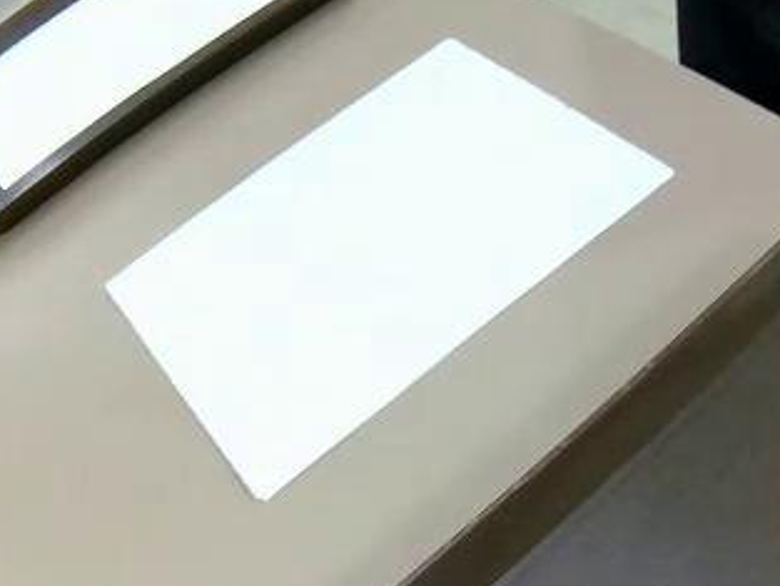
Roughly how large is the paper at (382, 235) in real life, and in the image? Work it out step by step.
Physical span ≈ 29.7 cm
Edges: (182, 396), (555, 99)
Apparent span = sqrt((555 - 182)^2 + (396 - 99)^2) = 477 px
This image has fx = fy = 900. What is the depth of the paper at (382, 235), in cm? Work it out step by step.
Distance from the camera = focal length * physical span / apparent span = 900 * 29.7 / 477 = 56.0 cm
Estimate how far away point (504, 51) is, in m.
0.598
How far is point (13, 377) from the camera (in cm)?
54.4
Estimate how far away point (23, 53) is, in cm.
77.2
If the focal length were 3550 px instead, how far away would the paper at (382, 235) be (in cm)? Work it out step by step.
Distance from the camera = focal length * physical span / apparent span = 3550 * 29.7 / 477 = 221.0 cm
